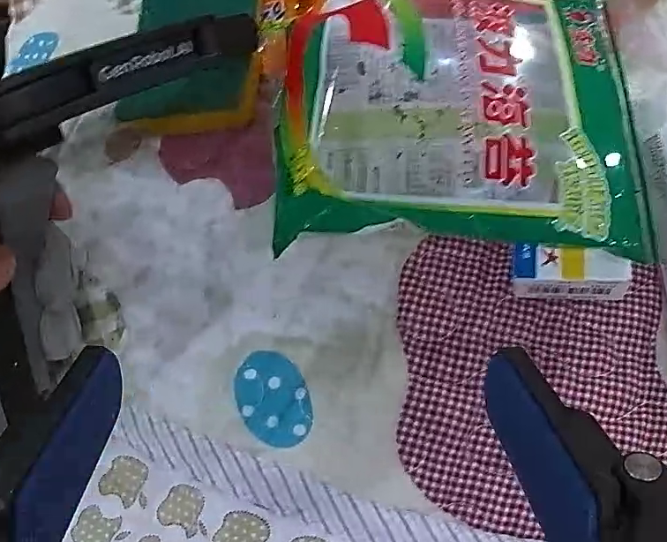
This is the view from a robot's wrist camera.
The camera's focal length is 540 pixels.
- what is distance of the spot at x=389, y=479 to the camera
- 175 millimeters.
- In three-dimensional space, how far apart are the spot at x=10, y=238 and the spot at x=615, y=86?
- 219 millimeters.
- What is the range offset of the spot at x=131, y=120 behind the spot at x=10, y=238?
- 82 millimeters.
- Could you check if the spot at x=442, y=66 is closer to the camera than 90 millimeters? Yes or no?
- No.
